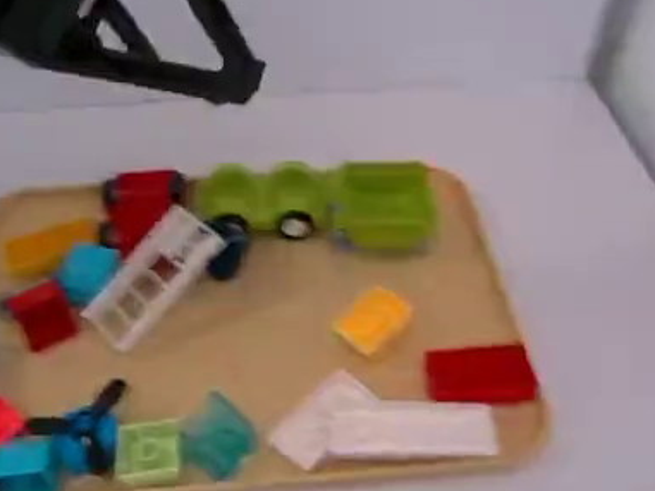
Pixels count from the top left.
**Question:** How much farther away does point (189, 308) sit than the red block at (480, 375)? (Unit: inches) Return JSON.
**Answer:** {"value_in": 2.4}

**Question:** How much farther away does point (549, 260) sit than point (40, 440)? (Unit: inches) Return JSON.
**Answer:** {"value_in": 5.5}

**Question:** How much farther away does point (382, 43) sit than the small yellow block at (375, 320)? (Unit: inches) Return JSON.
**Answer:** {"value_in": 7.9}

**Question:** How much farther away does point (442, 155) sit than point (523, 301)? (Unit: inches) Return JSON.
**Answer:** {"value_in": 4.8}

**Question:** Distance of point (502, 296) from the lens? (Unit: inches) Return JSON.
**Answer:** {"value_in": 18.6}

